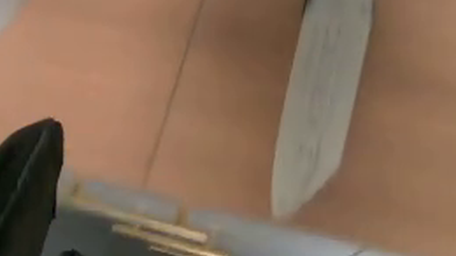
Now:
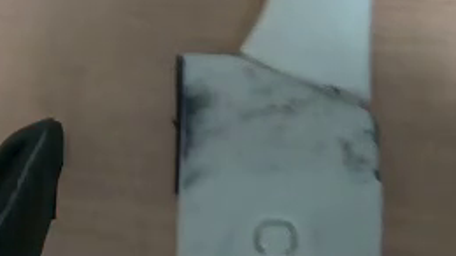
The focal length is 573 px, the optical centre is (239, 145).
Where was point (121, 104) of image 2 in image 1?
out of view
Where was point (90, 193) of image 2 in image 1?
[274, 18]
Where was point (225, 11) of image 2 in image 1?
out of view
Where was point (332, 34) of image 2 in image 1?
out of view
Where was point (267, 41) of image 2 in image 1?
out of view
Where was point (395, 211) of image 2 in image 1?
[381, 36]
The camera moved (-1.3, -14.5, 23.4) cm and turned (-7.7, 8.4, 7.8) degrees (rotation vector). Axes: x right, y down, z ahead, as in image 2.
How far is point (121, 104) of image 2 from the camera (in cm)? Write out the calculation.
Same point in image 1: out of view, so can't triangulate
Depth by eye ≈ 13.6 cm
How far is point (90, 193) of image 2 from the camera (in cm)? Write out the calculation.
Same point in image 1: (274, 18)
Lens distortion: small
Without the rotation = (274, 18) rotated by (7.7, -8.4, -7.8) degrees = (166, -64)
Shift in y = -64 - 193 = -257 px
Pixels from centre = -64 - 145 = -209 px
Depth = (focal length × move down - pixels from centre × move ahead) / shift = (573 × (-14.5) - (-209) × 23.4) / (-257) = (-8308.5 - (-4890.6)) / (-257) = -3417.9 / (-257) = 13.3 cm
